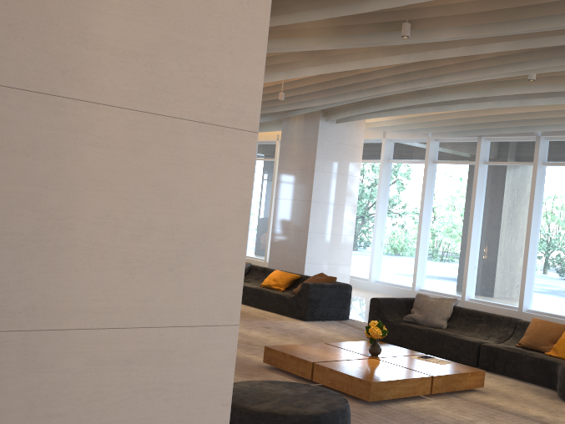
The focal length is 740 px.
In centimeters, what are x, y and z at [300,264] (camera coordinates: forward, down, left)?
(1499, 106, -36)

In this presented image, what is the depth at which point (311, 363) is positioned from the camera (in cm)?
701

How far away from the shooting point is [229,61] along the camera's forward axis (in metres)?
2.33

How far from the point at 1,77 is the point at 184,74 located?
1.70 feet

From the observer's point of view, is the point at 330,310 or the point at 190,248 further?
the point at 330,310

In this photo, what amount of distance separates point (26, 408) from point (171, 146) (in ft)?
2.70

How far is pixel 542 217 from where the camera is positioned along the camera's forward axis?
44.4ft

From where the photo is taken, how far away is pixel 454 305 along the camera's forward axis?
9784 mm

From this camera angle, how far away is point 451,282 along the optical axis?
49.8 feet

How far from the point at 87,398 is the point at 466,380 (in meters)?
5.65

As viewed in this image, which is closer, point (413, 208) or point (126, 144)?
point (126, 144)

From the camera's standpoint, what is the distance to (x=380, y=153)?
56.4 ft

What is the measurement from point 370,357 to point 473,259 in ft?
25.4

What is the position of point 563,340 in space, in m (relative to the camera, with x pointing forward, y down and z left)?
(8.01, 1.44, -3.14)

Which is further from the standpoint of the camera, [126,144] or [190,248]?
[190,248]

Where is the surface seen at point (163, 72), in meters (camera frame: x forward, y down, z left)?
(2.20, -0.41, 0.34)

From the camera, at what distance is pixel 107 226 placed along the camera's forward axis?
2.13 m

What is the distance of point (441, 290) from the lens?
15.4 metres

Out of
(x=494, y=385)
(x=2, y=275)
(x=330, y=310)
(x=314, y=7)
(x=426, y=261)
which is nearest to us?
(x=2, y=275)

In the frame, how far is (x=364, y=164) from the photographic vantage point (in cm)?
1762

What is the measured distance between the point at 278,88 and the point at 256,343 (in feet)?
19.2

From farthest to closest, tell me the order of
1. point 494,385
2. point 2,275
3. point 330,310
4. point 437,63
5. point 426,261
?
point 426,261 > point 330,310 > point 437,63 > point 494,385 > point 2,275

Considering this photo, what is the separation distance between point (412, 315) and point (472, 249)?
5.37m
